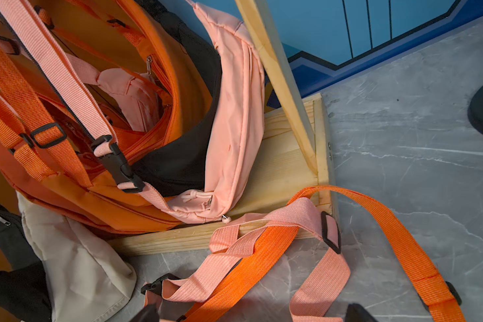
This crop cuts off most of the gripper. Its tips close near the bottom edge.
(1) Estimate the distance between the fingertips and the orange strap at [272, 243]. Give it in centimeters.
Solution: 18.8 cm
